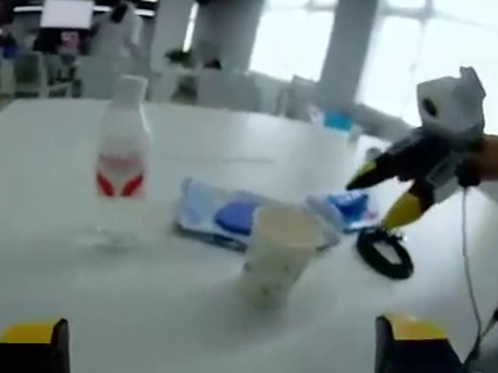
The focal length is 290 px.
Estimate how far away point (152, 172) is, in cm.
49.0
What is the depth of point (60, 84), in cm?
218.2
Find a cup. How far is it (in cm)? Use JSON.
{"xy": [287, 233], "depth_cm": 24.6}
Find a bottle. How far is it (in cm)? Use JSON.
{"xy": [125, 131], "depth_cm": 24.5}
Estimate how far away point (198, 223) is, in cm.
35.4
